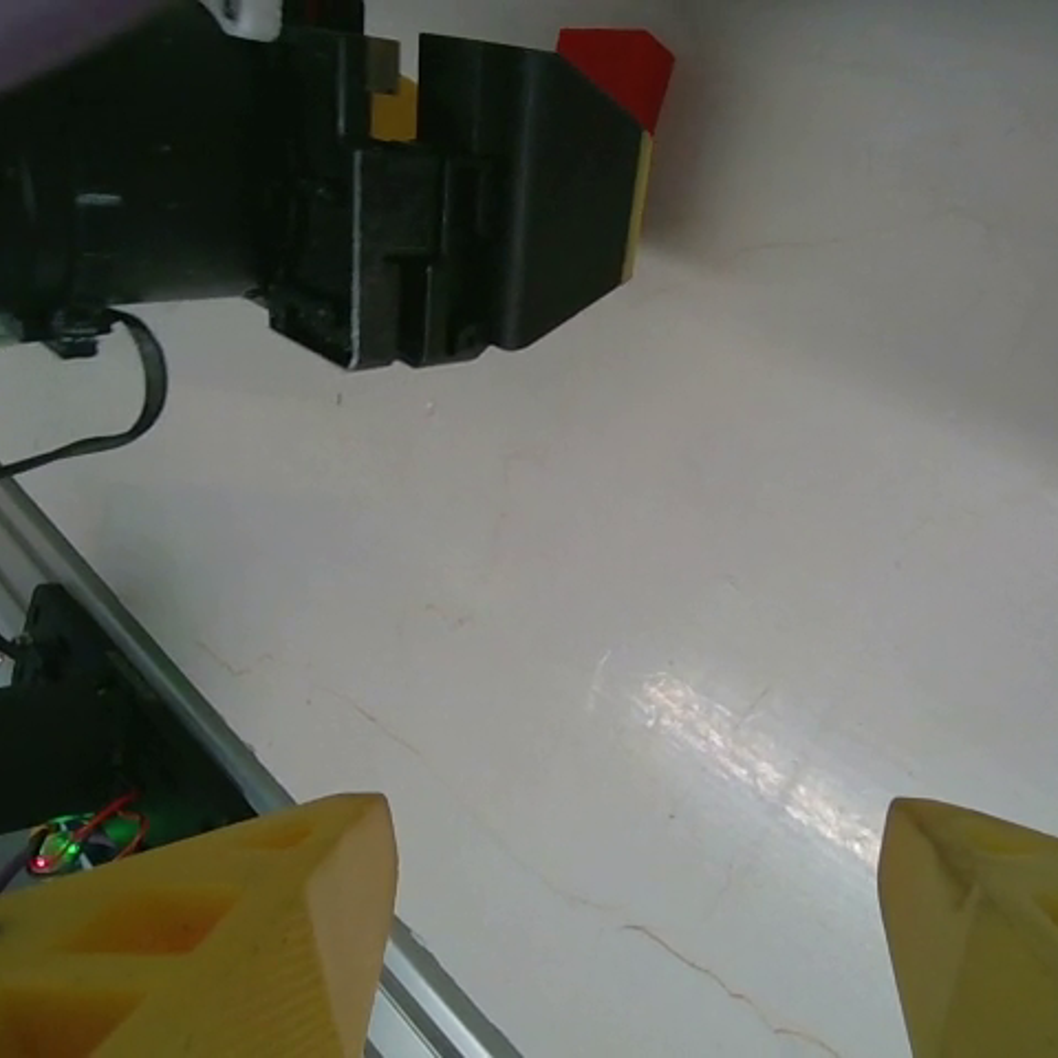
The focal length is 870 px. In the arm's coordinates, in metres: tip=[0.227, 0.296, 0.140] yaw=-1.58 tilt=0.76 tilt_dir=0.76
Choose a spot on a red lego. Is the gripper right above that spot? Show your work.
Red lego: pixel (627, 65)
Spot straight below the gripper: (938, 699)
Error right in the image ≈ -0.077 m
Error up in the image ≈ 0.168 m
Image right, in the arm's axes = (cos(yaw), sin(yaw)) = (cos(-1.58), sin(-1.58)) = (-0.009, -1.000)
Image up, in the arm's axes = (-sin(yaw), cos(yaw)) = (1.000, -0.009)
Move = error right × image right + error up × image up = -0.077 × (-0.009, -1.000) + 0.168 × (1.000, -0.009) = (0.169, 0.075) m
Goal = tip + move = (0.227, 0.296) + (0.169, 0.075) = (0.396, 0.371) m
Distance to move = √(0.169² + 0.075²) = 0.185 m
Lined up (within 0.02 m)? 0.185 ≥ 0.02, so no
